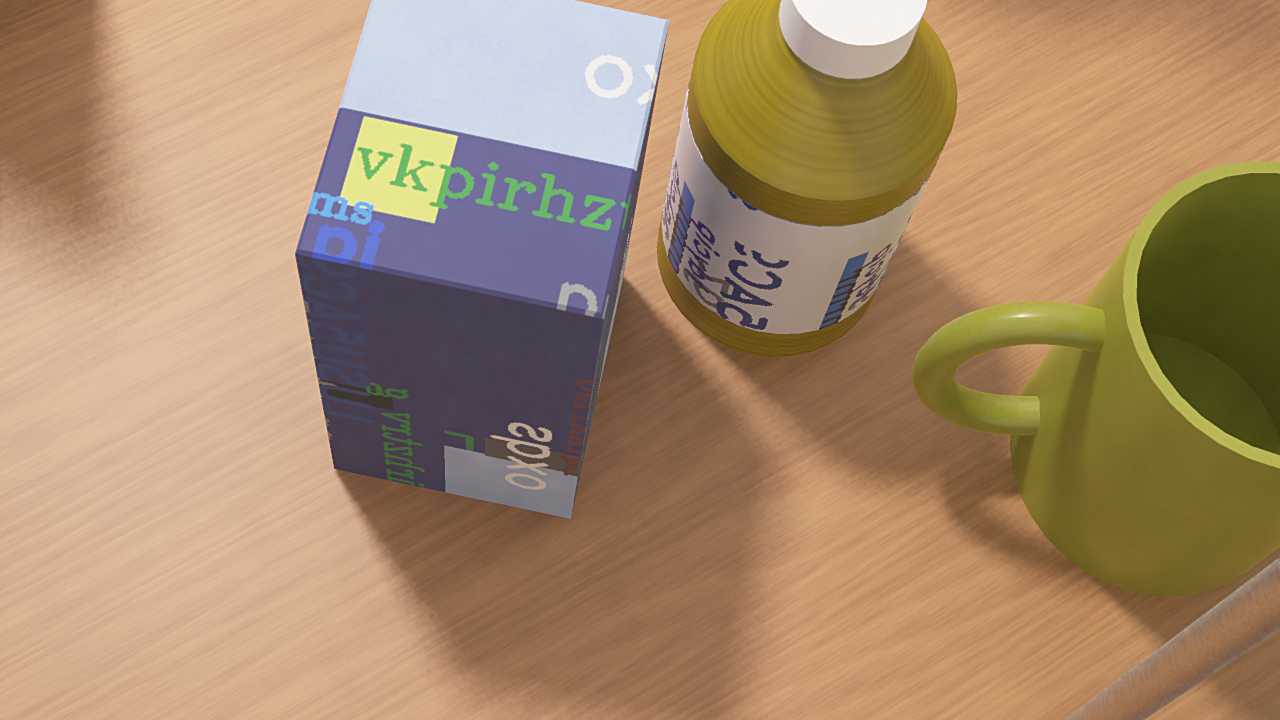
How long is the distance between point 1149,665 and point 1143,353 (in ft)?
0.231

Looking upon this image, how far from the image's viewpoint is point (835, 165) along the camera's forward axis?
41.1 centimetres

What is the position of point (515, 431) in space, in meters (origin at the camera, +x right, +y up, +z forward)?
(-0.029, -0.016, 0.424)

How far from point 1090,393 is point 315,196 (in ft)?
0.608

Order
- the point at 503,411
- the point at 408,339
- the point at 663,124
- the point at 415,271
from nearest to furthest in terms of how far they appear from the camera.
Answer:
1. the point at 415,271
2. the point at 408,339
3. the point at 503,411
4. the point at 663,124

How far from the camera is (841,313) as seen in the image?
47.9 cm

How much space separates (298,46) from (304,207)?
0.169 ft

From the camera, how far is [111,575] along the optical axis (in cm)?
45.6

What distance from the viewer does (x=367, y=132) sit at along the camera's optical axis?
37.2 centimetres

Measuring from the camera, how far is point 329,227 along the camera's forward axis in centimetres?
36.3

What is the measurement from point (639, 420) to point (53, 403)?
0.151 meters

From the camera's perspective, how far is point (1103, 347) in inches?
16.49

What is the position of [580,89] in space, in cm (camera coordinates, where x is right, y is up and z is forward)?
(-1.2, 5.6, 38.1)

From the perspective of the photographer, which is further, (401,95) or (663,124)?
(663,124)

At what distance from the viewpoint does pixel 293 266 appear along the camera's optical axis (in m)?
0.494

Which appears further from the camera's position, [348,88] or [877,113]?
[877,113]

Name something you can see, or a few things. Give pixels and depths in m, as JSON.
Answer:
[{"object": "mug", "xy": [1116, 408], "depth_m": 0.419}]

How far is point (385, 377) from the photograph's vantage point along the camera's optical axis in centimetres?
40.9
